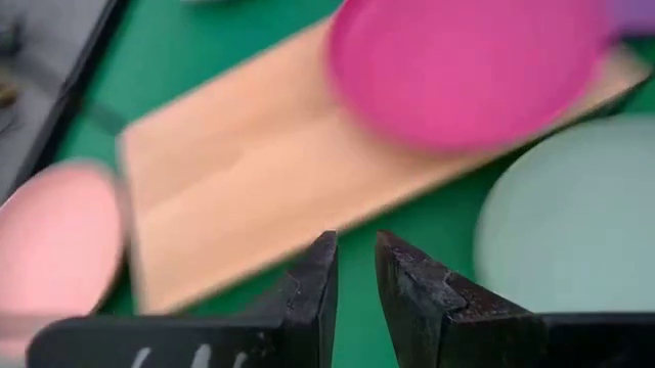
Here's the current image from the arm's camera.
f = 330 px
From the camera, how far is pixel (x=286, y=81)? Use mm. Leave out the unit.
305

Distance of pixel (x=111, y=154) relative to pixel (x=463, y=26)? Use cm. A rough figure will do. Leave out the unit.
40

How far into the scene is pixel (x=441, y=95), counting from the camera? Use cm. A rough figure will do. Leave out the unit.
25

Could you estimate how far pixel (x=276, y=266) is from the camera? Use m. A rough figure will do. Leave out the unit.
0.29

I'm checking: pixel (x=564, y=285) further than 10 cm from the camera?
Yes.

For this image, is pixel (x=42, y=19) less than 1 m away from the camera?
Yes.

